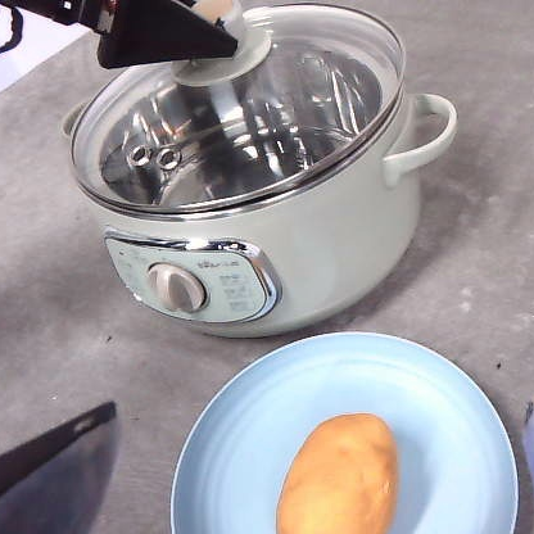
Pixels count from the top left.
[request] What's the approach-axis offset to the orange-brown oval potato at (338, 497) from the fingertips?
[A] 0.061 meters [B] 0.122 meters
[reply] B
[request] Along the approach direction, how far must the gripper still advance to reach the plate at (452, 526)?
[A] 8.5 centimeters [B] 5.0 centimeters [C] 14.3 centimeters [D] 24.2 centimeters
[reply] C
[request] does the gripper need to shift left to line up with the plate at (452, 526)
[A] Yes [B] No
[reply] B
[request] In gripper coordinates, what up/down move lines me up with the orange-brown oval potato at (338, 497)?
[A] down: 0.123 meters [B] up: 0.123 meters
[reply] A
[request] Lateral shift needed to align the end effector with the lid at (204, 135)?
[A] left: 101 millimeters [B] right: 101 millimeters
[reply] A
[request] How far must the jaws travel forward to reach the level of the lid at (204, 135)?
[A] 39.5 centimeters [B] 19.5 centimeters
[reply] A
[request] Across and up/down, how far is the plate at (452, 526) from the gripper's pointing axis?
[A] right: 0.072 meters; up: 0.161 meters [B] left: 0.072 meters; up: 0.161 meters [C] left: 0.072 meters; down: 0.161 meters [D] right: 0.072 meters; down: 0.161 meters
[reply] D
